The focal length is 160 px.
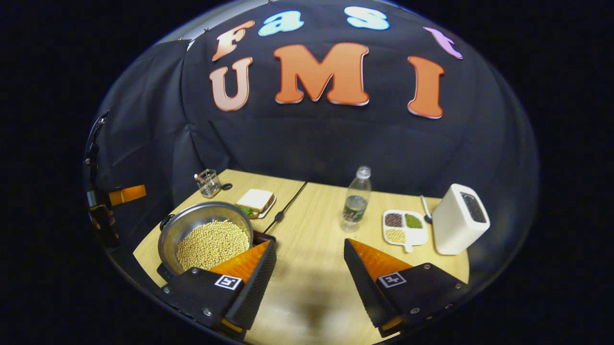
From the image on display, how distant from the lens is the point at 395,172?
0.572m

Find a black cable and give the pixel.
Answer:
(288, 203)

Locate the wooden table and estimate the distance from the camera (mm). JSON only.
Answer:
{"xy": [312, 268], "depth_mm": 309}

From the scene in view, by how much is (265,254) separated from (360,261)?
0.077 m

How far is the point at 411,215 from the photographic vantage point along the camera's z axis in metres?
0.420

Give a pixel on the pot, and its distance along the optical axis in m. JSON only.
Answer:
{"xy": [192, 220], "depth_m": 0.324}

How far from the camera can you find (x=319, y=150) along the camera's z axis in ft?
2.057

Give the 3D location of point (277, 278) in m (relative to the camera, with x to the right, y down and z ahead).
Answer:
(-0.073, 0.274, 0.284)

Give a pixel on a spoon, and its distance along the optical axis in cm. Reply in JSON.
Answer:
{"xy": [428, 215], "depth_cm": 41.6}

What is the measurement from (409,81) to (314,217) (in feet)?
2.115

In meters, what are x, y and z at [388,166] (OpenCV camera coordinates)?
(0.331, -0.045, 0.568)

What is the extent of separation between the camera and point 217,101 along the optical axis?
23.17 inches

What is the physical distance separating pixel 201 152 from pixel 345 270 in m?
1.048

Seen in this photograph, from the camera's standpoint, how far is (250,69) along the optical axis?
1.522 ft

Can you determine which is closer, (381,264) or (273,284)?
(381,264)

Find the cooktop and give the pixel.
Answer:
[265,236]

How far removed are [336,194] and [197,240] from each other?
505mm

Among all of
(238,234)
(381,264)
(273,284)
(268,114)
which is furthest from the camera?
(268,114)

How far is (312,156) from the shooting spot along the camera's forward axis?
2.138ft

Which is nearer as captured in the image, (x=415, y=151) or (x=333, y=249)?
(x=333, y=249)

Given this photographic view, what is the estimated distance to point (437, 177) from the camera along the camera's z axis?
50.6 cm

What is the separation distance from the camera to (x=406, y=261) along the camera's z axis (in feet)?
0.925

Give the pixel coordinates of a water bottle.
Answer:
[357,199]
